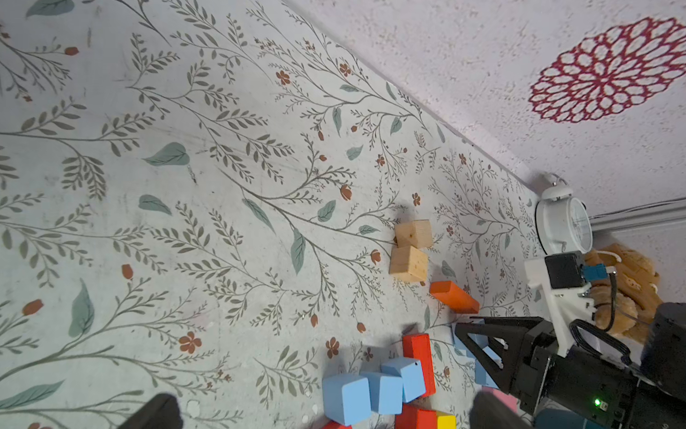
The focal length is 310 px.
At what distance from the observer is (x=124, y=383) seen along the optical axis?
0.623 feet

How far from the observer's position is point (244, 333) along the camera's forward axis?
0.795ft

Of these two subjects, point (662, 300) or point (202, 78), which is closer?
point (202, 78)

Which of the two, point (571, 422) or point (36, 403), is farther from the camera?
point (571, 422)

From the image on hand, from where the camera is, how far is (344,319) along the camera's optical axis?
0.996 ft

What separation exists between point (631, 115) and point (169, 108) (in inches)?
25.40

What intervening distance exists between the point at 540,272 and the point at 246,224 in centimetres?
28.7

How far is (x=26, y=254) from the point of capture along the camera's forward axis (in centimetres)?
17.7

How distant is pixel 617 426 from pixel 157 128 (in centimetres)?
44.2

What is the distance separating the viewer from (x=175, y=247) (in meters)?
0.228

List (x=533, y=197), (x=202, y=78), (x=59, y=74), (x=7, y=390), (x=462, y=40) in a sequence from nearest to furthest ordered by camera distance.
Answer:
(x=7, y=390), (x=59, y=74), (x=202, y=78), (x=462, y=40), (x=533, y=197)

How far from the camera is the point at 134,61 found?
240mm

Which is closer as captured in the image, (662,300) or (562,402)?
(562,402)

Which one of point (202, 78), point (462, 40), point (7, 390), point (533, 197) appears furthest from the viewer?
point (533, 197)

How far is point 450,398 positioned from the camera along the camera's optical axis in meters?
0.369

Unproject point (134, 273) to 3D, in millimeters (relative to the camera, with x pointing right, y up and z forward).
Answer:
(-146, -39, 208)

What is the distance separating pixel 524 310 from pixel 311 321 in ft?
1.369

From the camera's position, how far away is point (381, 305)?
0.339 metres

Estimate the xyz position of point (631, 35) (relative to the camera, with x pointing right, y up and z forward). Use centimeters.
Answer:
(34.3, 19.9, 39.4)

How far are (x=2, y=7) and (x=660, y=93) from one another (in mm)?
720

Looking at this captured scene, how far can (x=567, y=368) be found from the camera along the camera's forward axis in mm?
287

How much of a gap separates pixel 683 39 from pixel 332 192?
453 mm

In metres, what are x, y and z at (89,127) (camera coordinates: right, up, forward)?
(-0.178, 0.057, 0.212)
